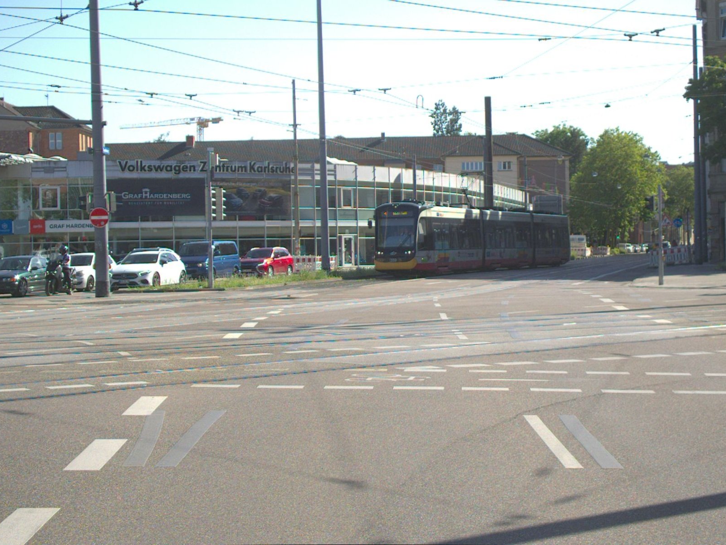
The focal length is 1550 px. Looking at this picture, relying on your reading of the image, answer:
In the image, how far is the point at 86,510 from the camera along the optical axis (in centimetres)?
933

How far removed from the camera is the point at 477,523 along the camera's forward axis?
888 centimetres

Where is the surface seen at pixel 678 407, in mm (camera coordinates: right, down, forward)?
(2970, 1265, 14689)

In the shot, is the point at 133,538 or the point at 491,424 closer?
the point at 133,538

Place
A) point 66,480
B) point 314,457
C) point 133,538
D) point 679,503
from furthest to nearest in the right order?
point 314,457, point 66,480, point 679,503, point 133,538

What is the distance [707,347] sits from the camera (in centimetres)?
2147

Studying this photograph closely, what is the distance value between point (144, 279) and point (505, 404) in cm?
4182

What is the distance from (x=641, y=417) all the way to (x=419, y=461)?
11.1 ft

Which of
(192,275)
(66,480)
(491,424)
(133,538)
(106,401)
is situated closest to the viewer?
(133,538)

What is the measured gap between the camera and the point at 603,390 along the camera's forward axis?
16259mm

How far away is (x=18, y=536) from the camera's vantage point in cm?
850

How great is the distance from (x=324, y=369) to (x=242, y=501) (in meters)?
8.75

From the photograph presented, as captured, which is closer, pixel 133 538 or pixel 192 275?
pixel 133 538

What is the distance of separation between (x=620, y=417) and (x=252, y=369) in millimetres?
5726

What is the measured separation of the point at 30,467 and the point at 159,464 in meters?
0.90

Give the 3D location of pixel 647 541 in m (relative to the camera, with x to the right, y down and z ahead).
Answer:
(1.54, 1.45, 8.46)

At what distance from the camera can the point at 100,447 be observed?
1189 cm

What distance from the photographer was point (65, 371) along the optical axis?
18.4 metres

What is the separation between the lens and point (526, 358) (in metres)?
19.6

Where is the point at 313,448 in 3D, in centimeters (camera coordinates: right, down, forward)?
(-38, 135, 1204)

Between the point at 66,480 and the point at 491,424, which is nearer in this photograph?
the point at 66,480

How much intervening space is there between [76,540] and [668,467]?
458 cm

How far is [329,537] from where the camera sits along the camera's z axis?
849 cm
